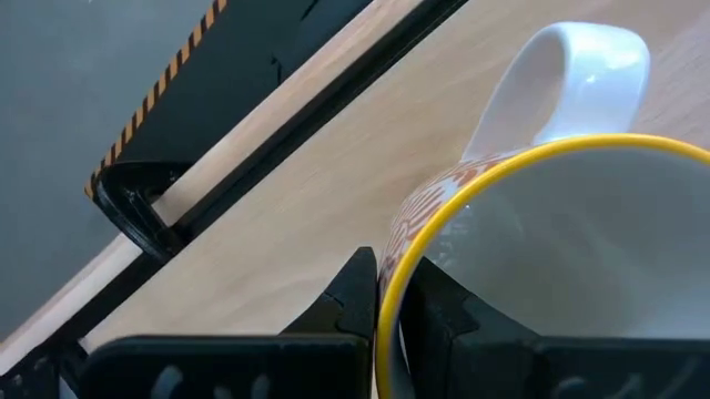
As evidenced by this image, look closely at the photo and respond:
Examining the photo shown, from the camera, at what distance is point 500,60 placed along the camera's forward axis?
0.530 feet

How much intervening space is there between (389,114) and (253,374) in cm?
15.0

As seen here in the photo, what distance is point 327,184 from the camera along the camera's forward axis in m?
0.179

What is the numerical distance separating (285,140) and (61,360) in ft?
0.730

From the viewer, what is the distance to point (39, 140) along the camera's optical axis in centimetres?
122.0

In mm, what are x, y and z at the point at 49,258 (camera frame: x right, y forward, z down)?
(-1103, 1271, 203)

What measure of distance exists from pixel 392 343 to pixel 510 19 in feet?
0.503

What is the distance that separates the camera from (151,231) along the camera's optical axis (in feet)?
0.695

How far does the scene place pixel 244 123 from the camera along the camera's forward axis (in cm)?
22.0

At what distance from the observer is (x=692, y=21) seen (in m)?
0.150

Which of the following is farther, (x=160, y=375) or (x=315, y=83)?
(x=315, y=83)

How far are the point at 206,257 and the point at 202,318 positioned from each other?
3.5cm

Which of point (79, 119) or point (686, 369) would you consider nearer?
point (686, 369)

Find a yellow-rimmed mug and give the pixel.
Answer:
(555, 255)

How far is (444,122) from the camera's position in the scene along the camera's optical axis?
0.168 m

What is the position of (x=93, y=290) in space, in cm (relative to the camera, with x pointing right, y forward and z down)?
(-17.8, 24.0, 6.0)

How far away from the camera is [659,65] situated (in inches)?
6.04

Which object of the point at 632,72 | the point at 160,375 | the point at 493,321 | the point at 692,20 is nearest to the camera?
the point at 160,375
